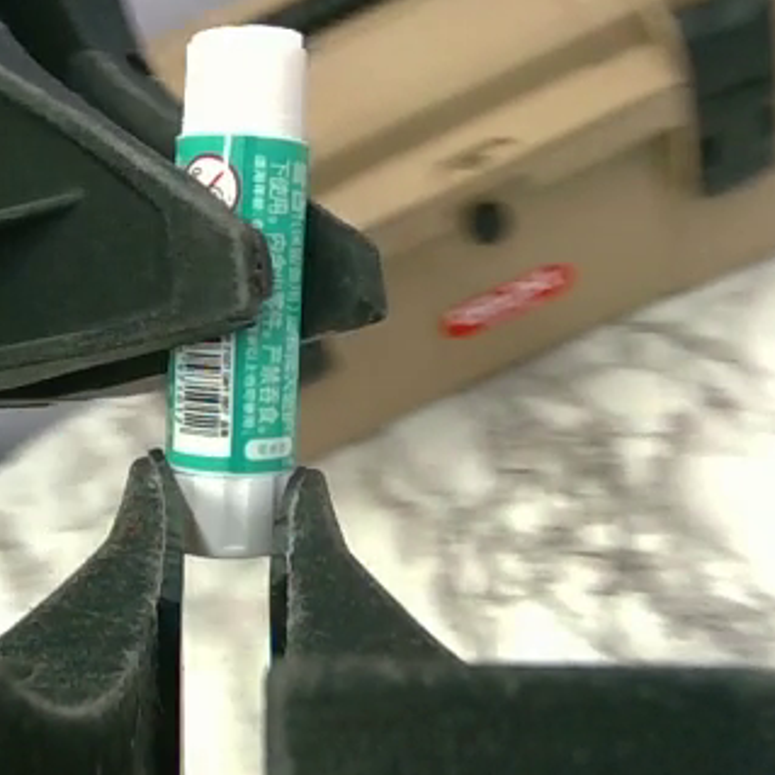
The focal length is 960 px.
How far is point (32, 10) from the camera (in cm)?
19.0
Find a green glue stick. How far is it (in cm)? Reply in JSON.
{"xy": [229, 450], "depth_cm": 13.0}
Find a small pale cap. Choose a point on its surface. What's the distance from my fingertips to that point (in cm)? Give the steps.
Where the fingertips would meet: pixel (251, 491), depth ≈ 14.9 cm
Small pale cap: pixel (241, 69), depth ≈ 13.0 cm
Forward = object depth − fingertip depth = 13.0 − 14.9 = -1.9 cm
Right of the fingertips ≈ -0.1 cm
Down from the fingertips ≈ -6.0 cm
Total distance = √(forward² + right² + down²) = √((-1.9)² + (-0.1)² + (-6.0)²) = 6.3 cm
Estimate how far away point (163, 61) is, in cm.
59.3
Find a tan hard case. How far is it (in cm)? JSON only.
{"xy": [581, 69], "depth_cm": 46.2}
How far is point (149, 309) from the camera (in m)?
0.127
